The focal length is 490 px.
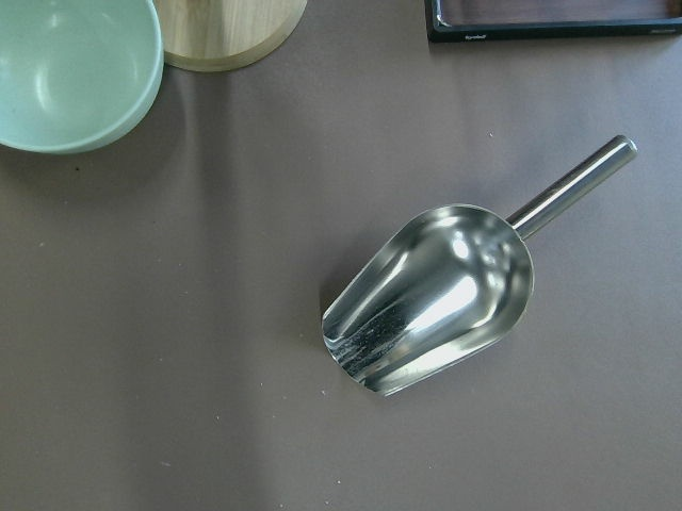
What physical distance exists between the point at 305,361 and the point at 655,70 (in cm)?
34.9

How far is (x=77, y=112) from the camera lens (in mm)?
343

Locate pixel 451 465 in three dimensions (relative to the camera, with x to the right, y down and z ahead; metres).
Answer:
(0.078, 0.151, 0.352)

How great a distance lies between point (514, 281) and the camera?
0.330 metres

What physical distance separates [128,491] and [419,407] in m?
0.209

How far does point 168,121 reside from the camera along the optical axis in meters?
0.356

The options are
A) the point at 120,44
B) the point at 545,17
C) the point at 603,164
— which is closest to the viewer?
the point at 603,164

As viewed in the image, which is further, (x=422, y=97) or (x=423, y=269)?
(x=422, y=97)

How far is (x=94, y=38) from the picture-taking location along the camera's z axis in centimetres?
34.5

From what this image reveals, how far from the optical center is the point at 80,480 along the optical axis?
0.334 meters

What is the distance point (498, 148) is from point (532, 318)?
5.09 inches

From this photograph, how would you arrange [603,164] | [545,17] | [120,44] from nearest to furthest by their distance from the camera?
[603,164] → [120,44] → [545,17]

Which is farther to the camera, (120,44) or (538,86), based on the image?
(538,86)

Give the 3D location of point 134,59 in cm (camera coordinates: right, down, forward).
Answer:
(-14.2, -13.3, 33.6)

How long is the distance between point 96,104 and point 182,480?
26.8 cm

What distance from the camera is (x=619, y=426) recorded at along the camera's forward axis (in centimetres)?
36.1

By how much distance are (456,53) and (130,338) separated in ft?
1.037

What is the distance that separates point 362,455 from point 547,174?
0.247m

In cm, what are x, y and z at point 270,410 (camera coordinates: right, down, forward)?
(-5.1, 11.0, 34.6)

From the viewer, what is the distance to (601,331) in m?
0.365

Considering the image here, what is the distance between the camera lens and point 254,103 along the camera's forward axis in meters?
0.361

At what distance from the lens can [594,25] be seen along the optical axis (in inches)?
14.47

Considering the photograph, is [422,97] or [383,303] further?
[422,97]
